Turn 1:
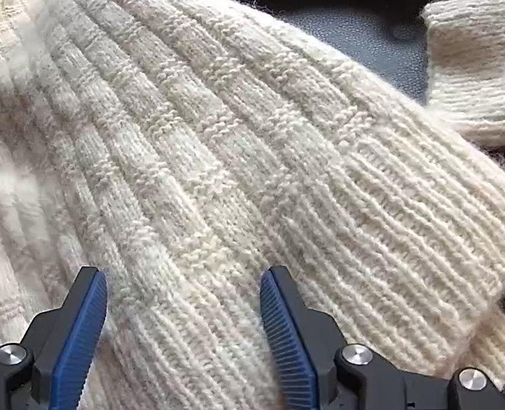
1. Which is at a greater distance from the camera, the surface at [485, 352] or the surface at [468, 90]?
The surface at [468, 90].
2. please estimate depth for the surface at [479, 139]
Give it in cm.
Around 14.5 cm.
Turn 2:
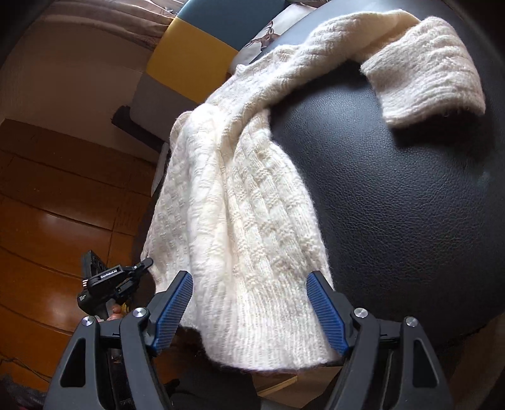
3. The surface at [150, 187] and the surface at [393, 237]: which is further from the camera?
The surface at [150, 187].
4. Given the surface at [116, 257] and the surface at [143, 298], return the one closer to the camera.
The surface at [143, 298].
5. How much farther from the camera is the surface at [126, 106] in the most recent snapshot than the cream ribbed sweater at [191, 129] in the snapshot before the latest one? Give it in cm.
87.4 cm.
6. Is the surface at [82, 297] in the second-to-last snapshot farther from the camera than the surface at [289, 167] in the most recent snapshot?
No.
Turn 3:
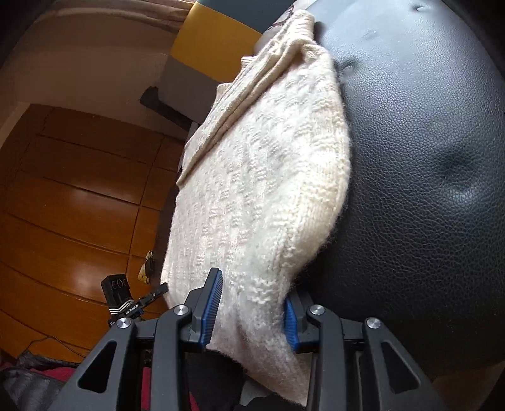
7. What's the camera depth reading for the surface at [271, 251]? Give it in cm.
Around 9.5 cm.
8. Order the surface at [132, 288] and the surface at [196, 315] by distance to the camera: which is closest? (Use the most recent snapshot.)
The surface at [196, 315].
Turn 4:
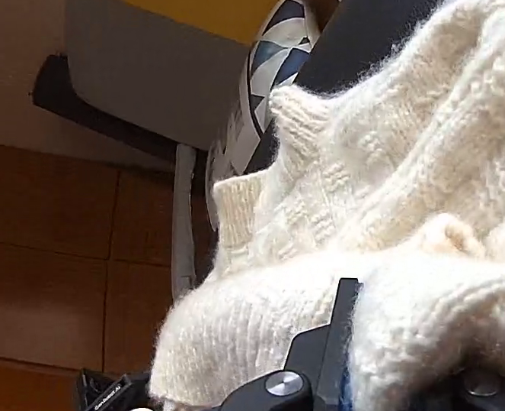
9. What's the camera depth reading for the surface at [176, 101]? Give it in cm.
Around 108.7 cm.
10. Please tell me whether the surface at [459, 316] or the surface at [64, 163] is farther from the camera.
The surface at [64, 163].
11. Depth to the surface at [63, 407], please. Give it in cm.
Around 125.7 cm.
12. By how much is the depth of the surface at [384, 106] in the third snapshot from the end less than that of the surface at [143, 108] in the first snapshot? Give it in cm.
6.9 cm.
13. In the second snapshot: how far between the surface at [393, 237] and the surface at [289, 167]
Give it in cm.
Around 10.0 cm.
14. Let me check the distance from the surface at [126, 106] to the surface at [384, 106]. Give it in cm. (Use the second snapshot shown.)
Around 154.5 cm.
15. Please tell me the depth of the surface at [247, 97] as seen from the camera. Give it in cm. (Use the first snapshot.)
Around 15.1 cm.
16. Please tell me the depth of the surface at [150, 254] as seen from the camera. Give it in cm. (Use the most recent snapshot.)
Around 160.3 cm.
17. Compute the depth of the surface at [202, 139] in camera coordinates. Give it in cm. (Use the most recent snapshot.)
Around 118.0 cm.
